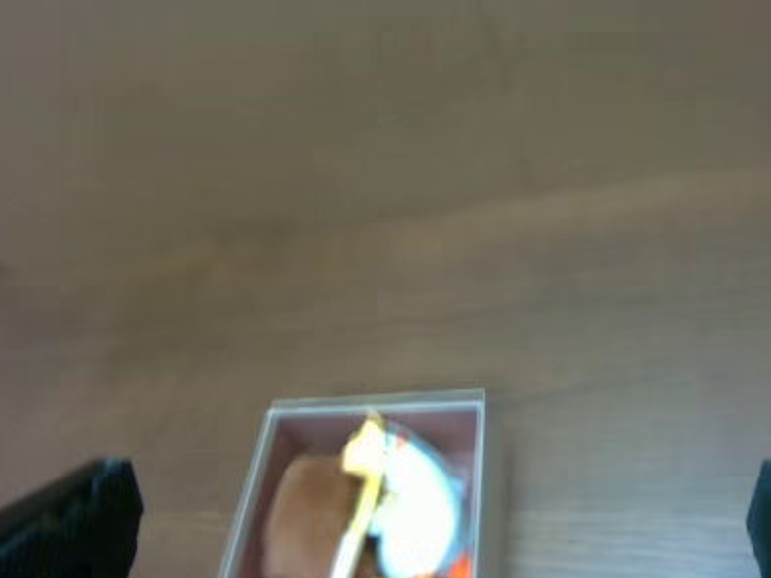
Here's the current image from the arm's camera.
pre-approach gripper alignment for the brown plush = Left: 9.6 cm, down: 30.9 cm.
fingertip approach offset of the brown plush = 30.8 cm.
